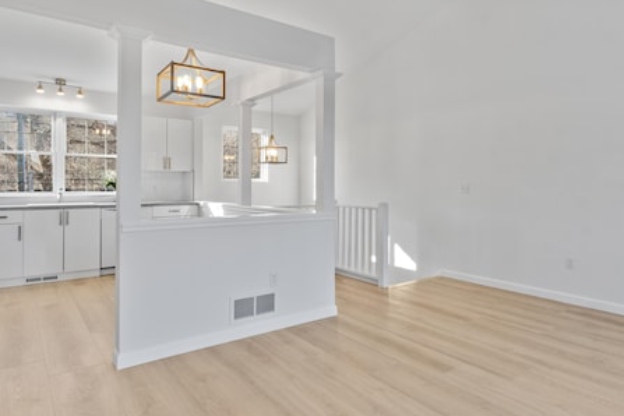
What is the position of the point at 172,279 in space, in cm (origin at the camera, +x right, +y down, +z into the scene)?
(-95, 49, 307)

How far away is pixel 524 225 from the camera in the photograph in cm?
437

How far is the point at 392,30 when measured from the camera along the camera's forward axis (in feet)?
17.5

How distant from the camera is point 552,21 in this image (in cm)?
393

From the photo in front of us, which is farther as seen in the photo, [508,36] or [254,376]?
[508,36]

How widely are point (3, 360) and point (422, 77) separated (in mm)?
4973

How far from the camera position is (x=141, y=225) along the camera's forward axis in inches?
115

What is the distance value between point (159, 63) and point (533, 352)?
4967 mm

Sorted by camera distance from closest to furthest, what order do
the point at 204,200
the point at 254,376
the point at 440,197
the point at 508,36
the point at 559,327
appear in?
the point at 254,376, the point at 559,327, the point at 508,36, the point at 440,197, the point at 204,200

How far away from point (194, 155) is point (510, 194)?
15.1 feet

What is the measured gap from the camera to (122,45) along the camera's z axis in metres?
2.81

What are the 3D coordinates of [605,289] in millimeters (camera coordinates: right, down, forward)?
(2700, 751, 3759)

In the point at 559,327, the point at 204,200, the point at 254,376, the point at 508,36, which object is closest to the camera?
the point at 254,376

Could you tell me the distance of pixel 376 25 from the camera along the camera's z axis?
5083 millimetres

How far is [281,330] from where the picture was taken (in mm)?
3512

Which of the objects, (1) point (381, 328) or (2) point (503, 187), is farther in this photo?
(2) point (503, 187)

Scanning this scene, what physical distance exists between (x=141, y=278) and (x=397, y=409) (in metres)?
1.81

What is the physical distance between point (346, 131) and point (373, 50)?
4.43 ft

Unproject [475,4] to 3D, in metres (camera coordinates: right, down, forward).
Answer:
(1.86, -2.31, 4.58)

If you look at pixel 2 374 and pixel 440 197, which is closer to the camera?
pixel 2 374

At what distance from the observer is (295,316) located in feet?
11.9

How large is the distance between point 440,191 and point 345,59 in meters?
2.40

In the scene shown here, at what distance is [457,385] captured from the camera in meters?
2.47
